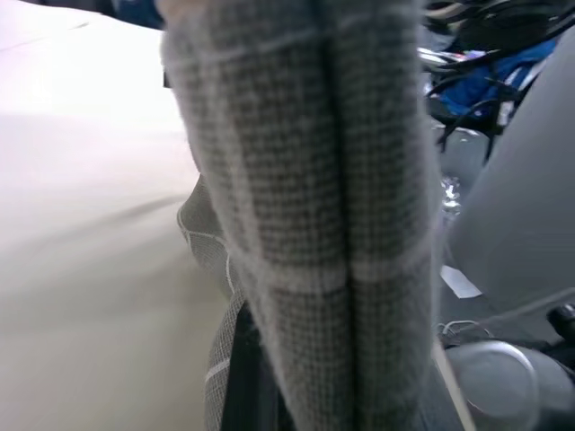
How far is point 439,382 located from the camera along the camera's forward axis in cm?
6.0

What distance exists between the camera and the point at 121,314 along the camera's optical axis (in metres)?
0.170

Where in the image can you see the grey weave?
[323,216]

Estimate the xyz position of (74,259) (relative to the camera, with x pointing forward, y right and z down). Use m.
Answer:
(0.192, -0.117, 0.024)

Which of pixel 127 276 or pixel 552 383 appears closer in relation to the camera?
pixel 127 276

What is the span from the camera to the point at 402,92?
0.044m

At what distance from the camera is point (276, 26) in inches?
1.56

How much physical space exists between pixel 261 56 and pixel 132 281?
0.572 ft

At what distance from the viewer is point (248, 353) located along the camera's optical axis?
6.3 centimetres

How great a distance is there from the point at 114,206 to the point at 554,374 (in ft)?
1.193

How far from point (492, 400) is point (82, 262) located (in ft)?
1.015

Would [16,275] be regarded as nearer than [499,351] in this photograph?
Yes

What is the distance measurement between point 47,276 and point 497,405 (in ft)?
1.059

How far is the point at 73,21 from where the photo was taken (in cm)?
60.3

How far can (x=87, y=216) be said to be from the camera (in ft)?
0.726

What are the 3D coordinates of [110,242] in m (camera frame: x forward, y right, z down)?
(0.206, -0.104, 0.015)

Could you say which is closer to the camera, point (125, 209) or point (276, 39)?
point (276, 39)

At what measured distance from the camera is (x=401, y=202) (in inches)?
1.92
